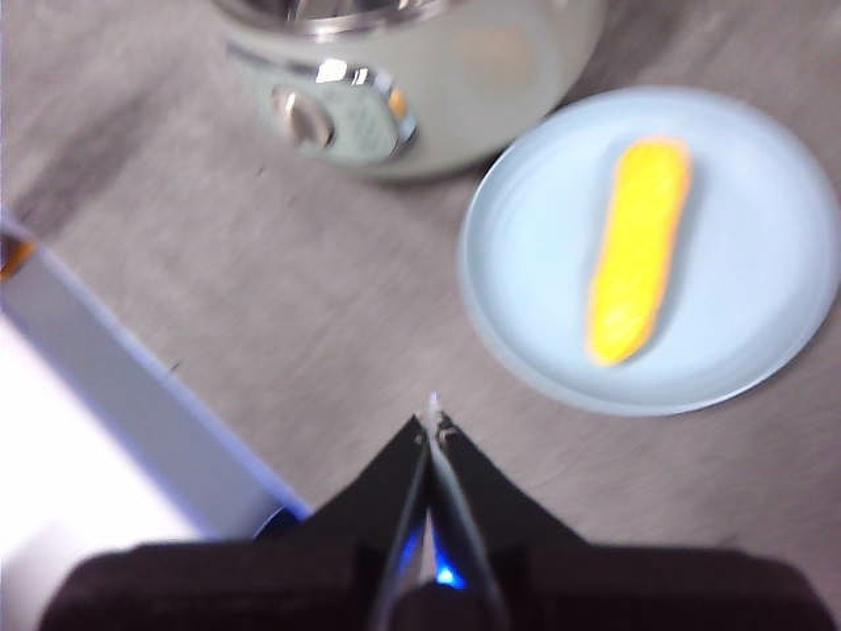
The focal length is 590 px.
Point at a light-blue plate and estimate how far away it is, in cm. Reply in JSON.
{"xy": [526, 237], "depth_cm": 37.4}
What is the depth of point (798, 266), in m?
0.327
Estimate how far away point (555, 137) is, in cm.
38.3
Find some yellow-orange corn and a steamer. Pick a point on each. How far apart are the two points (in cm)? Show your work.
Yellow-orange corn: pixel (637, 247), depth ~ 32.3 cm
Steamer: pixel (408, 79), depth ~ 31.2 cm
Difference across the image ~ 15.2 cm
Depth difference = 32.3 - 31.2 = 1.1 cm
Total distance = sqrt(difference across the image**2 + depth difference**2) = sqrt(15.2**2 + 1.1**2) = 15.2 cm
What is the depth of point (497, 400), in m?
0.345
